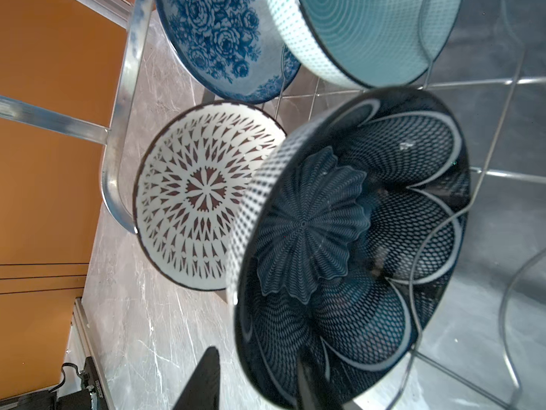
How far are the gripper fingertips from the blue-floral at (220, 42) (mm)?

approx. 216 millimetres

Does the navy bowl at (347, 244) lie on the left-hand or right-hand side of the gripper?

right

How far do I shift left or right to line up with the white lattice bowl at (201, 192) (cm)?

4.5 centimetres to the left

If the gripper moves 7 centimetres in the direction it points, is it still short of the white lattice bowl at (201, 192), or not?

yes

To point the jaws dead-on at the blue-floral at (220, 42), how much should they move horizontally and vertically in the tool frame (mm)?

33 millimetres to the left, 111 millimetres up

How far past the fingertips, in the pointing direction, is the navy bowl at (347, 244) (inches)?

approx. 2.2 inches

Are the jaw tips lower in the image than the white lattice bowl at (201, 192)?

yes

